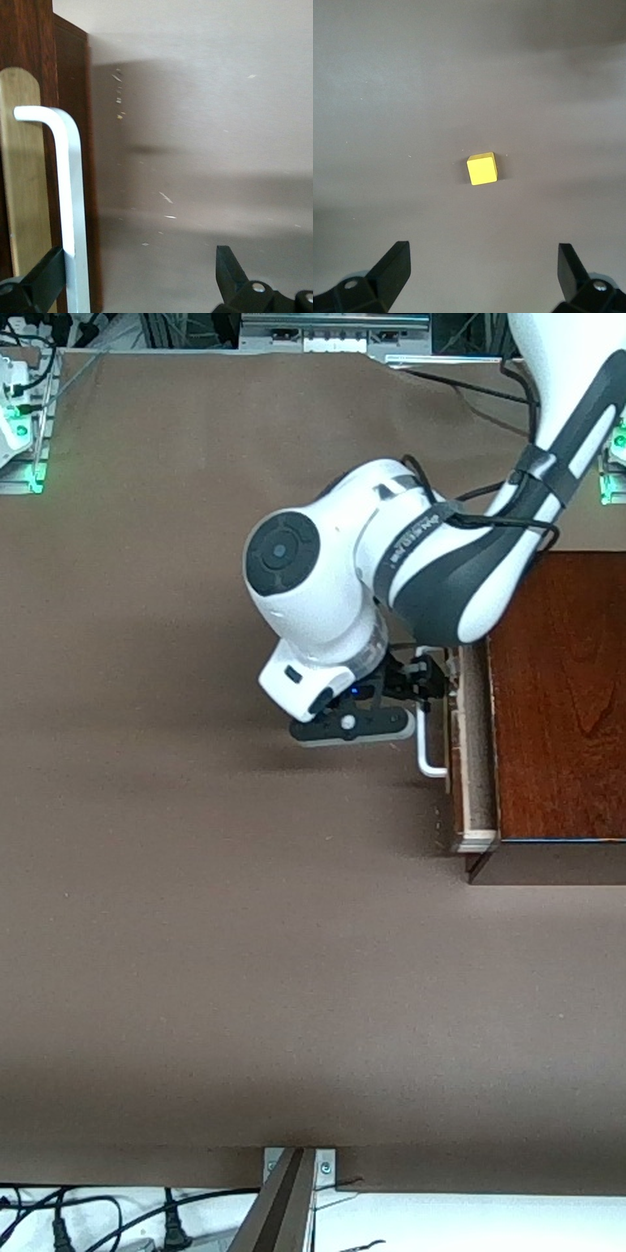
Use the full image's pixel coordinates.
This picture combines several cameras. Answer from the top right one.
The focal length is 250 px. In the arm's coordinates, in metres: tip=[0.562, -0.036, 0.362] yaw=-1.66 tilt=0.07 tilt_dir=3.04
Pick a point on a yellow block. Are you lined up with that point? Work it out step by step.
Yellow block: at (482, 169)
Where the gripper would land: (496, 153)
Offset right in the picture ≈ -0.025 m
Offset up in the picture ≈ -0.022 m
Picture right, in the arm's axes = (cos(yaw), sin(yaw)) = (cos(-1.66), sin(-1.66)) = (-0.089, -0.996)
Picture up, in the arm's axes = (-sin(yaw), cos(yaw)) = (0.996, -0.089)
Move = offset right * picture right + offset up * picture up = -0.025 * (-0.089, -0.996) + (-0.022) * (0.996, -0.089) = (-0.020, 0.027) m
Goal = tip + move = (0.562, -0.036) + (-0.020, 0.027) = (0.542, -0.009) m
Distance to move = sqrt((-0.020)^2 + 0.027^2) = 0.034 m
Lined up (within 0.02 m)? 0.034 >= 0.02, so no
